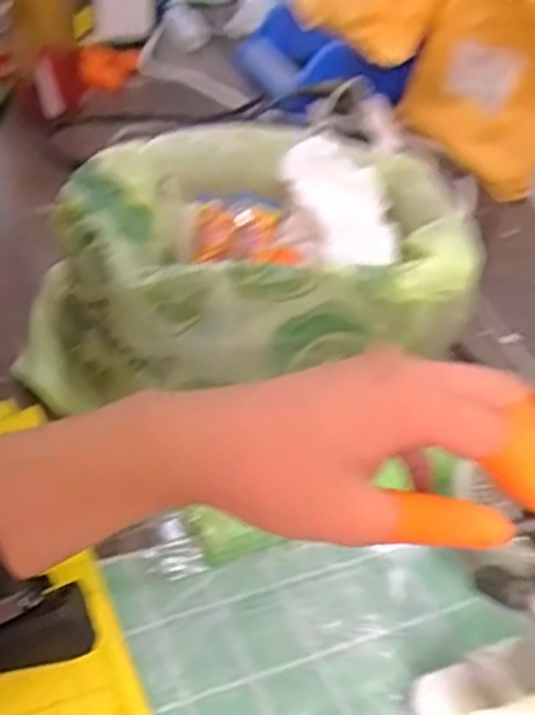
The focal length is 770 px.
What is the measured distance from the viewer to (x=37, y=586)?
0.33 metres

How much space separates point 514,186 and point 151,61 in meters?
0.44

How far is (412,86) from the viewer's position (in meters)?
0.85

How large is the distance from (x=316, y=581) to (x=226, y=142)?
1.028 ft

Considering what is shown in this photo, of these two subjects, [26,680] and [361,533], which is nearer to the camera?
[361,533]

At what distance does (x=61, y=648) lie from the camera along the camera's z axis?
0.33 metres

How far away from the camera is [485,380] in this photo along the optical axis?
1.040 feet

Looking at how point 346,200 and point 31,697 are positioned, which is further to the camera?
point 346,200

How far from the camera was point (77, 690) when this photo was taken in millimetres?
349

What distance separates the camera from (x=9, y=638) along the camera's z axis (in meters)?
0.32

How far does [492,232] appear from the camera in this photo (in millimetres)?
740

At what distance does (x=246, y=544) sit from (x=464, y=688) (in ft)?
0.46

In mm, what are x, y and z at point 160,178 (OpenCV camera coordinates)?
(-77, -122, 550)

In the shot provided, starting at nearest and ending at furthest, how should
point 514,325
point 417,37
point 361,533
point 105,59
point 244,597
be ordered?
point 361,533 < point 244,597 < point 514,325 < point 417,37 < point 105,59

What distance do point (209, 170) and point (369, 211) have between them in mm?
118

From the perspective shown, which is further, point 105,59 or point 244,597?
point 105,59

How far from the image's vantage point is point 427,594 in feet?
1.47

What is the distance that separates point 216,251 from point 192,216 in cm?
3.4

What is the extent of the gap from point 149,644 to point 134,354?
17.7 centimetres

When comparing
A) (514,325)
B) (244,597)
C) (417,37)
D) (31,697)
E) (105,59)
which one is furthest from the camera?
(105,59)

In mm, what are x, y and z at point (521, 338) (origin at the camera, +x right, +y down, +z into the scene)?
(191, -11, 628)

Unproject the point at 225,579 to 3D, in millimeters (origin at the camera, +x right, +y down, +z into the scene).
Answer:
(-25, 130, 437)

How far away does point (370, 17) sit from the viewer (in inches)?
31.81
